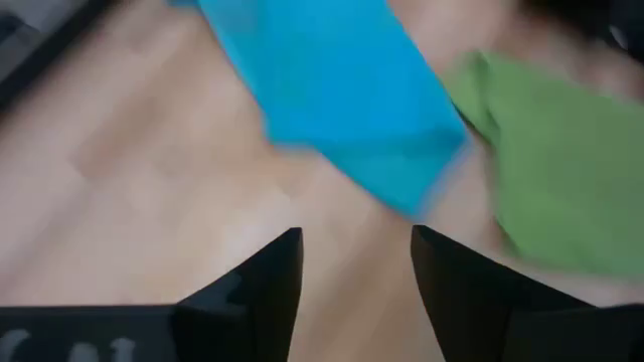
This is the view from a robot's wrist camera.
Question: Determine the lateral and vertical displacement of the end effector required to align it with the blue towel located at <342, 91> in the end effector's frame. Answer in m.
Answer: 0.006 metres right; 0.033 metres up.

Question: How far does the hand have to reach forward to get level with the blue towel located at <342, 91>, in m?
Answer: 0.222 metres.

